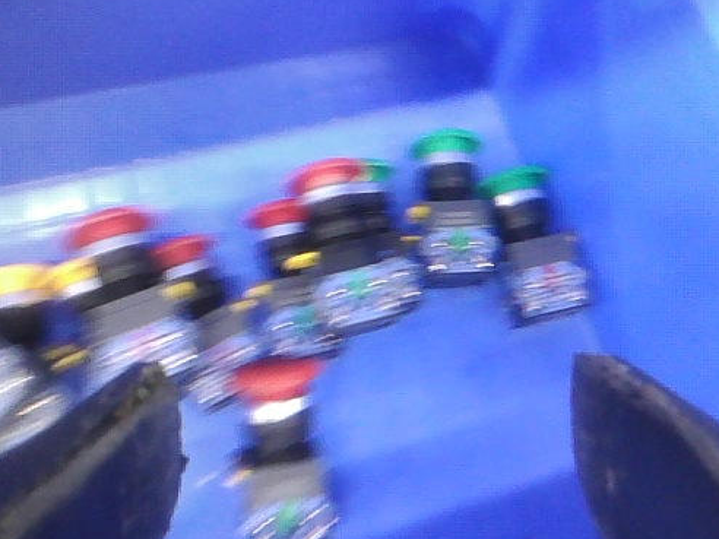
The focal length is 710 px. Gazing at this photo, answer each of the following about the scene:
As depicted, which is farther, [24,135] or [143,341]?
[24,135]

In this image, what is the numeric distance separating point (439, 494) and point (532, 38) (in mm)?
228

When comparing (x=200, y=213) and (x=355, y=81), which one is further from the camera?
(x=355, y=81)

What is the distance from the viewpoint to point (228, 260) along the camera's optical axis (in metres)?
0.363

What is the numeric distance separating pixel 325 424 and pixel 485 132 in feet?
0.609

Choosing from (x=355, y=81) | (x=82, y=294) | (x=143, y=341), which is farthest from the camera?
(x=355, y=81)

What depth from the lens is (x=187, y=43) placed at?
1.190ft

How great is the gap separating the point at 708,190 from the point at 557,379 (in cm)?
13.2

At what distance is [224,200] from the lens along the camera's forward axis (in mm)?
373

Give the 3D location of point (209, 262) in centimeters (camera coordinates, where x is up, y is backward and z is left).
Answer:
(0.4, -34.4, 7.2)

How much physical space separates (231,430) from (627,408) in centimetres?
26.7

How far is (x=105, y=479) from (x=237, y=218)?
29.2cm

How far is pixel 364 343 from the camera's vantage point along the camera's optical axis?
1.180 feet

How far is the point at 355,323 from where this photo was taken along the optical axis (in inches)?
12.44

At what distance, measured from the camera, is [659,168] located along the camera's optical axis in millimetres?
290

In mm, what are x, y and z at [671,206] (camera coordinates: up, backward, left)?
(26, -289, -127)

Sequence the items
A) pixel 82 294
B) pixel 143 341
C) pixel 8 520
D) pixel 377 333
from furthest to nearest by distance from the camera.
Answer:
pixel 377 333 > pixel 82 294 > pixel 143 341 > pixel 8 520

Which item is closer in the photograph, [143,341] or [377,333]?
[143,341]

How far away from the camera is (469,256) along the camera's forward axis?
1.151ft

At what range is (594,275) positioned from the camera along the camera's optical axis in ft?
1.169

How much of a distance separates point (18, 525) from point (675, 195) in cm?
27.3

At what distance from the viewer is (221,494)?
0.328 meters

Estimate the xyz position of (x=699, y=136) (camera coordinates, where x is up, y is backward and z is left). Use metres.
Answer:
(0.050, -0.266, -0.127)
